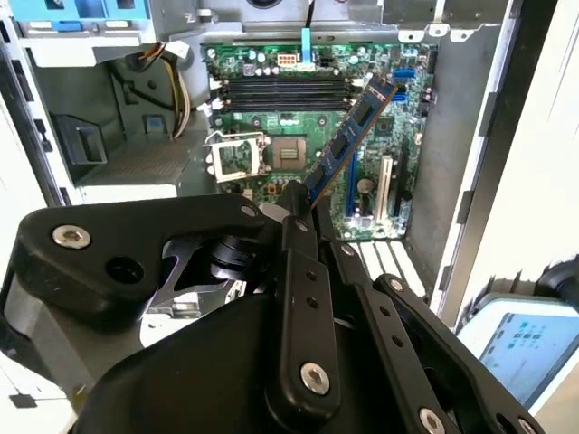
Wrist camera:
<question>distance camera the spot at pixel (95, 246)
Measure in centimetres.</question>
<answer>7.1</answer>
<question>The spot at pixel (17, 165) nearer to the lens than the spot at pixel (232, 180)? Yes or no?</question>
<answer>Yes.</answer>
<question>How far is the spot at pixel (95, 246) to the spot at pixel (232, 180)? Measure in centimetres.</question>
<answer>37.5</answer>
